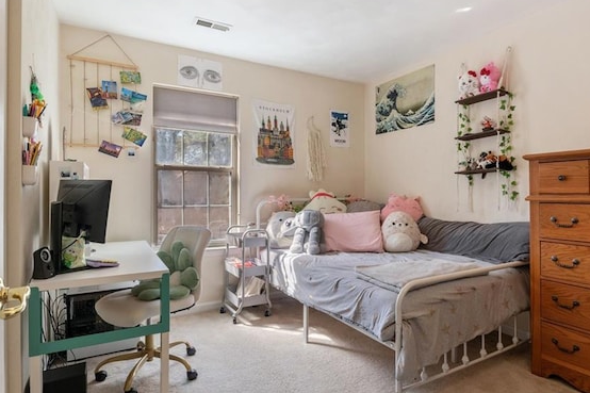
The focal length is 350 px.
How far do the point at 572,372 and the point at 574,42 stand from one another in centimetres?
211

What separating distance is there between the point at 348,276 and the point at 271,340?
91cm

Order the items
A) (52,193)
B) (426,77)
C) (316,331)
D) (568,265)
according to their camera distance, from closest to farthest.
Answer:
(568,265)
(52,193)
(316,331)
(426,77)

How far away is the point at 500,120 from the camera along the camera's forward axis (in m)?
2.75

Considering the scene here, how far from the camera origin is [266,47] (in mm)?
3231

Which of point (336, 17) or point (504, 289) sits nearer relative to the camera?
point (504, 289)

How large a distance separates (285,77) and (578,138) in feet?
8.79

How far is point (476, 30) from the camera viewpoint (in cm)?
282

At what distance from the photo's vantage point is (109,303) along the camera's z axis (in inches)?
81.5

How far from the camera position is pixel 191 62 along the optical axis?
3.36 metres

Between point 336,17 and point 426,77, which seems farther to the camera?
point 426,77

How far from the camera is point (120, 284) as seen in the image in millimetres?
2702

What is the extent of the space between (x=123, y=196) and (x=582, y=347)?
3394 mm

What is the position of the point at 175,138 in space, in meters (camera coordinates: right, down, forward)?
(-1.12, -0.54, 3.35)

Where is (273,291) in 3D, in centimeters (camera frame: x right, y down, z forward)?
(-22, 99, 369)

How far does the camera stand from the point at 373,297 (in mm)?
1900

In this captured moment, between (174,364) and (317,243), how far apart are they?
1.36 meters

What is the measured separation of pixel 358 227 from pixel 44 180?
2347 mm

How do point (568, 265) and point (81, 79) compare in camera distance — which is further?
point (81, 79)

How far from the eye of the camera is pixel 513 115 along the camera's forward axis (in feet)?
8.83

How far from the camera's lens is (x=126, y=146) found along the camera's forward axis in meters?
3.13

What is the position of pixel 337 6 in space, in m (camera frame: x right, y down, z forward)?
(0.30, -1.35, 2.48)

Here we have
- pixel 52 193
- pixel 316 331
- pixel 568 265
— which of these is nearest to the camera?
pixel 568 265
